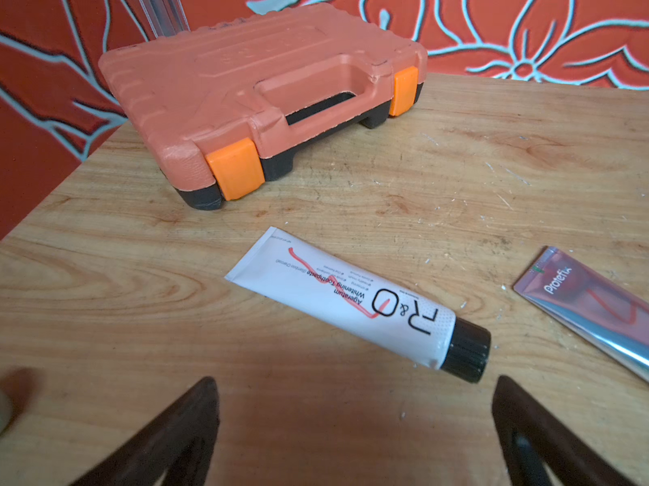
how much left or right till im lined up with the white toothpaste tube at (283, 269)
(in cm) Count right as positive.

-4.4

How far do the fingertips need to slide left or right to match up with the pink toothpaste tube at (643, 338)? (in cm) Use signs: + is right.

16.6

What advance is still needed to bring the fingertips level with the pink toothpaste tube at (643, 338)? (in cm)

5.1

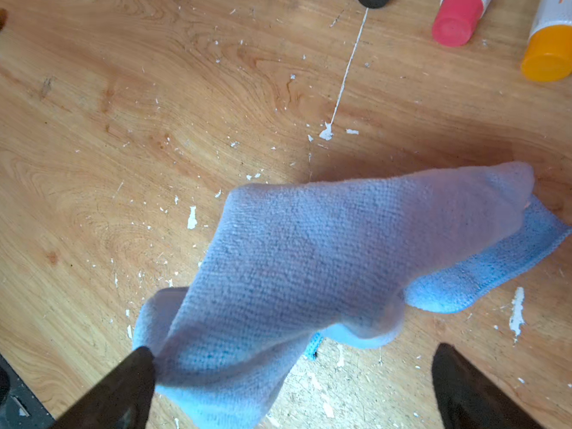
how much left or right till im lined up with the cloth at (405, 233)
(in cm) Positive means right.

4.6

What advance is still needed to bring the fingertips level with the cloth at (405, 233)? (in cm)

4.1

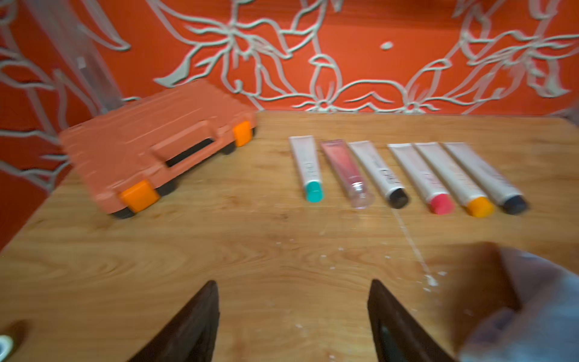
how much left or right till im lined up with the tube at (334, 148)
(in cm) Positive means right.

8.9

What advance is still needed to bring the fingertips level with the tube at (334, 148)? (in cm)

32.6

